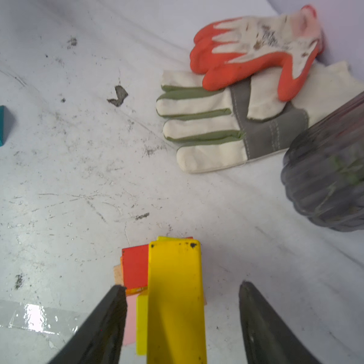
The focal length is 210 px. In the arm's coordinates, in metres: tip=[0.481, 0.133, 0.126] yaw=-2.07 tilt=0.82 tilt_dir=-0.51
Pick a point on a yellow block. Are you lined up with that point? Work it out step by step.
Yellow block: at (176, 315)
Spot straight below the gripper: (177, 289)
Gap right in the picture ~ 0.000 m
Gap up in the picture ~ -0.010 m
Picture right, in the arm's axes = (cos(yaw), sin(yaw)) = (cos(-2.07), sin(-2.07)) = (-0.479, -0.878)
Picture up, in the arm's axes = (-sin(yaw), cos(yaw)) = (0.878, -0.479)
Move = gap right * picture right + gap up * picture up = 0.000 * (-0.479, -0.878) + (-0.010) * (0.878, -0.479) = (-0.009, 0.005) m
Goal = tip + move = (0.481, 0.133) + (-0.009, 0.005) = (0.472, 0.138) m
Distance to move = sqrt((-0.009)**2 + 0.005**2) = 0.010 m
Lined up (within 0.02 m)? 0.010 < 0.02, so yes
